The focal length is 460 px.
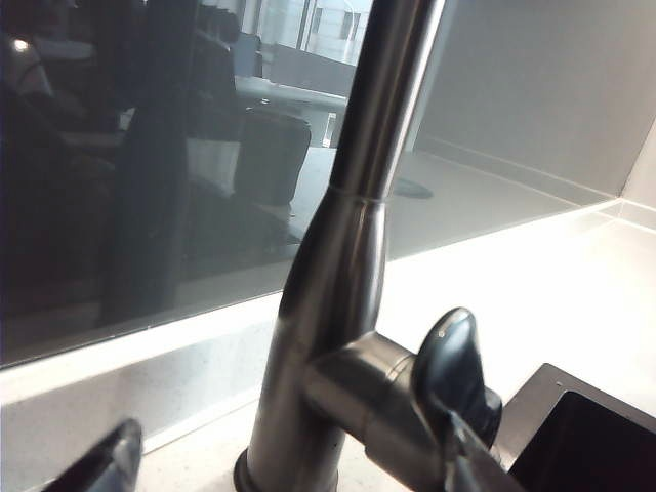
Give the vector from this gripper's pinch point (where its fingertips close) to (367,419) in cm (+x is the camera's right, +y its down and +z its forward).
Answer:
(2.0, 2.3, 6.9)

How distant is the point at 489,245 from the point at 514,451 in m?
0.289

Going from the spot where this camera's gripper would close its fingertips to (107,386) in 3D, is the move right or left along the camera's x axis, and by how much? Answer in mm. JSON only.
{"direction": "left", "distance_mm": 86}

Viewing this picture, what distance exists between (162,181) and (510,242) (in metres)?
0.482

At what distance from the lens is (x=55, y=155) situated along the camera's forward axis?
167mm

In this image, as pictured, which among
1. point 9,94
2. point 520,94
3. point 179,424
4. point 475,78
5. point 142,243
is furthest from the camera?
point 520,94

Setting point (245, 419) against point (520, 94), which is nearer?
point (245, 419)

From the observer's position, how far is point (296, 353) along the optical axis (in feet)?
0.589

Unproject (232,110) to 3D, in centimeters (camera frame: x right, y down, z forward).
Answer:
(-4.9, -6.4, 21.7)

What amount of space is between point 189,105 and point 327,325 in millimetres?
110

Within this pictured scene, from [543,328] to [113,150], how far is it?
16.88 inches

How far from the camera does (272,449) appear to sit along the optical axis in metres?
0.196

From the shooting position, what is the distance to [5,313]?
6.86 inches

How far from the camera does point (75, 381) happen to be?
182mm

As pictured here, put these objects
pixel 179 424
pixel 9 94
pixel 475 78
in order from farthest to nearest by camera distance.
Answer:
1. pixel 475 78
2. pixel 179 424
3. pixel 9 94

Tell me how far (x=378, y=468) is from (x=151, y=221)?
170 millimetres

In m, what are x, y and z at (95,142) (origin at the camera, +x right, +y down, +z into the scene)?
(-0.090, -0.039, 0.175)

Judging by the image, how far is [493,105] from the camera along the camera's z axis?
452 mm

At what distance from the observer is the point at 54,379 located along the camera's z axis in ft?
0.587

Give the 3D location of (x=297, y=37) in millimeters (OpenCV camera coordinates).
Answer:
(-19, -104, 230)

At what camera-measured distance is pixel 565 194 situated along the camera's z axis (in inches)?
30.50

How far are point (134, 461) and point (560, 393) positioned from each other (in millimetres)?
334

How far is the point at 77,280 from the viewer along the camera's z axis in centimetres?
19.1

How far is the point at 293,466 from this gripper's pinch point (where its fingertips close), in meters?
0.113

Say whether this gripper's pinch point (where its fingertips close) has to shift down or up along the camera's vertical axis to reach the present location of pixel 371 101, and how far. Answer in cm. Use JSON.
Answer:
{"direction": "up", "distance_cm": 8.7}

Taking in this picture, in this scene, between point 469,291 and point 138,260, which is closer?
point 138,260
